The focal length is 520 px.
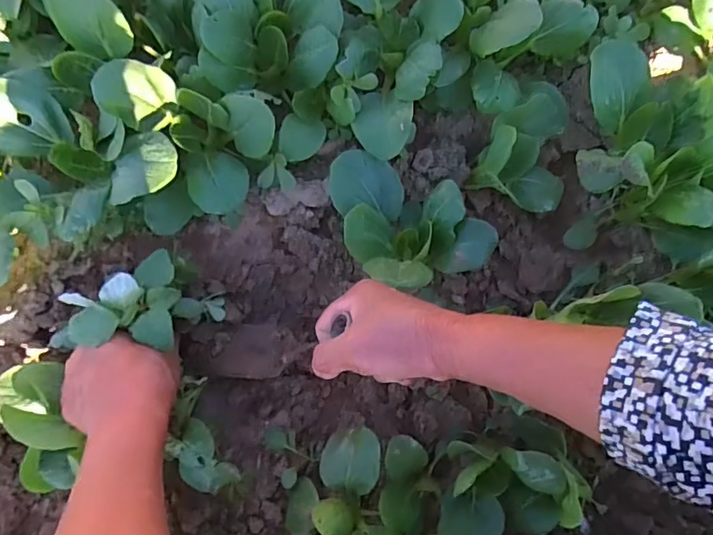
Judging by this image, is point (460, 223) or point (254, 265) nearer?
point (460, 223)

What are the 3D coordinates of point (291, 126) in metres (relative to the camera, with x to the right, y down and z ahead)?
(-0.057, -0.126, 0.470)

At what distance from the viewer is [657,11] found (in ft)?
1.52

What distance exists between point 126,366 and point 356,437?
0.19 m

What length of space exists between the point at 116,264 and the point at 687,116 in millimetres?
528

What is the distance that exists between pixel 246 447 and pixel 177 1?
400 mm

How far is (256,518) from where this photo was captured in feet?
1.61

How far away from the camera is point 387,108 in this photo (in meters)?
0.45

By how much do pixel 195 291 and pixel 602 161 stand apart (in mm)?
386

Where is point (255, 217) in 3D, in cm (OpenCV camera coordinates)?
(-9.6, -4.8, 50.8)

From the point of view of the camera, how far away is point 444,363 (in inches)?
13.54

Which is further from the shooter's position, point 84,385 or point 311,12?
point 311,12

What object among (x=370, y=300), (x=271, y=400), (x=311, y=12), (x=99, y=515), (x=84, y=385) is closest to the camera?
(x=99, y=515)

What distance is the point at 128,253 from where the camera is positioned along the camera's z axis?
0.52 metres

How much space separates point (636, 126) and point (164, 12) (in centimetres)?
42.5

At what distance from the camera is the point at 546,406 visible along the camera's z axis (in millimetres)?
320

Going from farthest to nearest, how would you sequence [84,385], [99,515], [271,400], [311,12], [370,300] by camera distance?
1. [271,400]
2. [311,12]
3. [84,385]
4. [370,300]
5. [99,515]

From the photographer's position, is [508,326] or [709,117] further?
[709,117]

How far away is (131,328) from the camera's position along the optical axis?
42.1 centimetres

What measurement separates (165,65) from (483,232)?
298 millimetres

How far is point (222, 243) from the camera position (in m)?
0.52

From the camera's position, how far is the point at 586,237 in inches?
18.40

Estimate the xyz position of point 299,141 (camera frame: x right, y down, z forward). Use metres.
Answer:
(-0.050, -0.112, 0.473)
